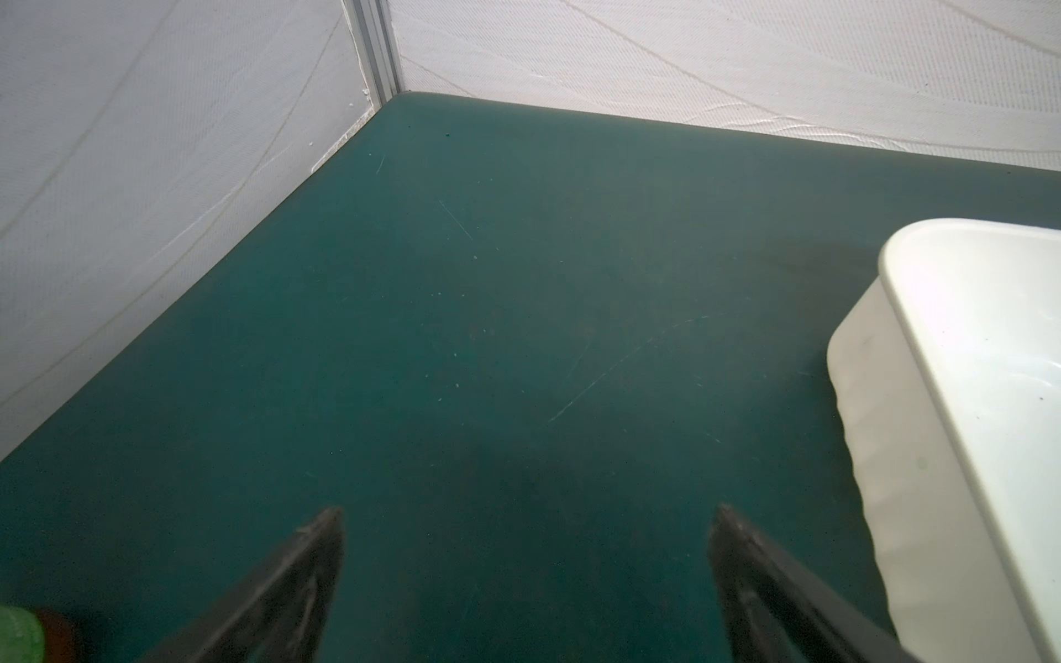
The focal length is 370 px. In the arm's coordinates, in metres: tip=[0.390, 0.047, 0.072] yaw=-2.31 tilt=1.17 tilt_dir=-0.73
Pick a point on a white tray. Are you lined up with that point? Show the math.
White tray: pixel (896, 437)
Where the gripper would land if lowered straight down: (523, 578)
Gap right in the image ≈ 0.143 m
Gap up in the image ≈ 0.036 m
Image right, in the arm's axes = (cos(yaw), sin(yaw)) = (cos(-2.31), sin(-2.31)) = (-0.674, -0.739)
Image up, in the arm's axes = (-sin(yaw), cos(yaw)) = (0.739, -0.674)
Move = gap right * image right + gap up * image up = 0.143 * (-0.674, -0.739) + 0.036 * (0.739, -0.674) = (-0.070, -0.130) m
Target = tip + move = (0.390, 0.047) + (-0.070, -0.130) = (0.320, -0.083) m
Length of the move = sqrt((-0.070)^2 + (-0.130)^2) = 0.148 m
Lined up (within 0.02 m)? 0.148 >= 0.02, so no
